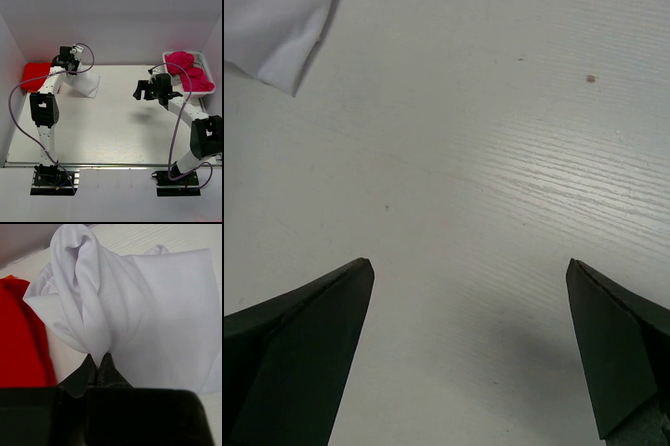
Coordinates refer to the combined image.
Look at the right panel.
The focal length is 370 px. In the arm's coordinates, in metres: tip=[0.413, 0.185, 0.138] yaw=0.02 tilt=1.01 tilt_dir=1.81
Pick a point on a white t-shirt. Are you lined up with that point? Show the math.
White t-shirt: pixel (271, 37)
Where the gripper would land, going straight down: (530, 264)
Error right in the picture ≈ -0.240 m
Error up in the picture ≈ 0.208 m
Picture right, in the arm's axes = (cos(yaw), sin(yaw)) = (cos(0.02), sin(0.02)) = (1.000, 0.020)
Picture up, in the arm's axes = (-sin(yaw), cos(yaw)) = (-0.020, 1.000)
Move = error right * picture right + error up * picture up = -0.240 * (1.000, 0.020) + 0.208 * (-0.020, 1.000) = (-0.244, 0.203) m
New position = tip + move = (0.413, 0.185) + (-0.244, 0.203) = (0.169, 0.388) m
Distance to move = sqrt((-0.244)^2 + 0.203^2) = 0.317 m
Lined up (within 0.02 m)? 0.317 >= 0.02, so no
